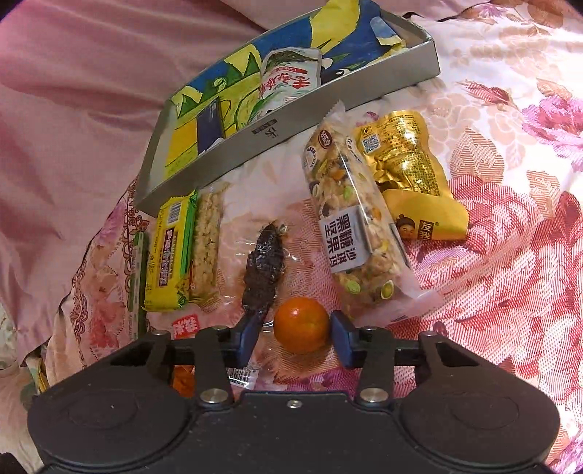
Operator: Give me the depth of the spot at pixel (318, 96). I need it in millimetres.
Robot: Maybe 197 millimetres.
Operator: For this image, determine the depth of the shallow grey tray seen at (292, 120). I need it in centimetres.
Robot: Its depth is about 21.6 centimetres.
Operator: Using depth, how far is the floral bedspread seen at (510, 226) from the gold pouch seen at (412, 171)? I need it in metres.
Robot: About 0.071 metres.
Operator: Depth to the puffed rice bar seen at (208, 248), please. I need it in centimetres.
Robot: Estimated at 22.0 centimetres.
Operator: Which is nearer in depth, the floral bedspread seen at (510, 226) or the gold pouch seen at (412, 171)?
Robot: The floral bedspread is closest.
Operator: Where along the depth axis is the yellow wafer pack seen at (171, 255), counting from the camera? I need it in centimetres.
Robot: It's roughly 20.9 centimetres from the lens.
